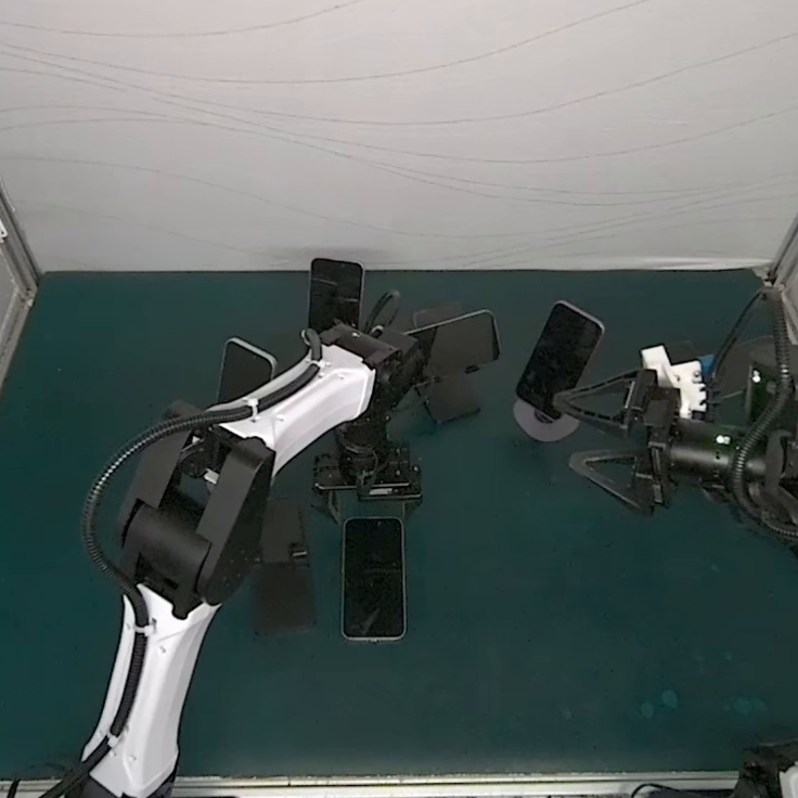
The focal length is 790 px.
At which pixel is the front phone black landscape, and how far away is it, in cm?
(378, 589), 90.0 cm
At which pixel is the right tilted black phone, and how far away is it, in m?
(568, 329), 0.976 m
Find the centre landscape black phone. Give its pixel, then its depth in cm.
(417, 355), 87.1 cm
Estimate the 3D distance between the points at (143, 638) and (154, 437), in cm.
17.0
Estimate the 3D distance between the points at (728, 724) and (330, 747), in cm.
42.0
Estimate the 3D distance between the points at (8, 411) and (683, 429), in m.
0.868
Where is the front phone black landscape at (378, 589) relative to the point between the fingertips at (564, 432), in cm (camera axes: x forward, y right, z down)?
15.4, -17.4, 19.5
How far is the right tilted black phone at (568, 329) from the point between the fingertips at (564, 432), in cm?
25.9
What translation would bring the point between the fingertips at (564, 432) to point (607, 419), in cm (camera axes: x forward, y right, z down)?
-8.3, 1.7, -2.0
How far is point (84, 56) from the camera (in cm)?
98.7
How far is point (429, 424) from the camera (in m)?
1.069
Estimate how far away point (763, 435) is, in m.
0.607
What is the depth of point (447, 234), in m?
1.195
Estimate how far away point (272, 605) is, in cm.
90.0
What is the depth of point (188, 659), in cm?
63.1
